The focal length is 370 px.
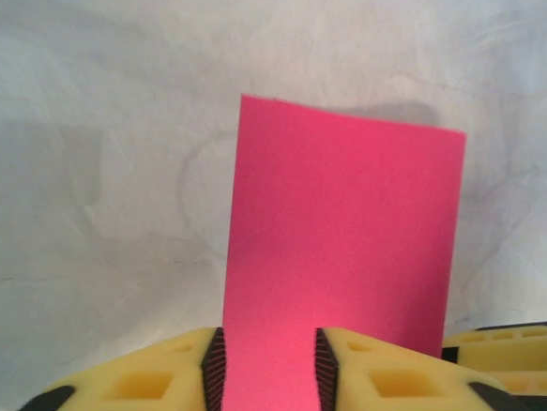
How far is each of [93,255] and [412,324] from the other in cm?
12.6

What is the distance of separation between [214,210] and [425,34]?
0.12 metres

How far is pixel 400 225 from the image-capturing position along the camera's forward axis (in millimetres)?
147

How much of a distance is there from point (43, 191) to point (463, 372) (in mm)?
97

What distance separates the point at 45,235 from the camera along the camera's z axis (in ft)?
0.28

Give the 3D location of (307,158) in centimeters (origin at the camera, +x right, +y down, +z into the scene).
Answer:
(1.1, -1.6, 12.4)

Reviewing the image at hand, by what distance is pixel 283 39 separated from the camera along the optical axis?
11.7cm

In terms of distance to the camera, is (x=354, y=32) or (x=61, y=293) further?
(x=354, y=32)

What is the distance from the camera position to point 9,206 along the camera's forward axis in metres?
0.08

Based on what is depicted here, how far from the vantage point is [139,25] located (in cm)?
9.4

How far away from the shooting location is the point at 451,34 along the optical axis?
6.37 inches

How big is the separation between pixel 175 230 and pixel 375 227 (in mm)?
76

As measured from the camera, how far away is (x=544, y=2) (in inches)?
7.96

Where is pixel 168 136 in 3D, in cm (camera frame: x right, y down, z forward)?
(-2.9, -1.9, 10.0)

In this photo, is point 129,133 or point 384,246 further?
point 384,246

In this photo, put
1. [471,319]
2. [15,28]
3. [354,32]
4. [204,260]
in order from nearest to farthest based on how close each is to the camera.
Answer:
[15,28] → [204,260] → [354,32] → [471,319]

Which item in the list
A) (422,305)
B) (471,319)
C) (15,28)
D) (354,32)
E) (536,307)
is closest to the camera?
(15,28)

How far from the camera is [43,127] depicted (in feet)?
0.28

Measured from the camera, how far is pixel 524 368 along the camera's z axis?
0.14 m

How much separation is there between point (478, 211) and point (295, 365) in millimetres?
123

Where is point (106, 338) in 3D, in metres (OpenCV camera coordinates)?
(-0.044, 0.035, 0.096)

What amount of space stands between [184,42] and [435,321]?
0.15 meters

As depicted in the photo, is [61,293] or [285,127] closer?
[61,293]
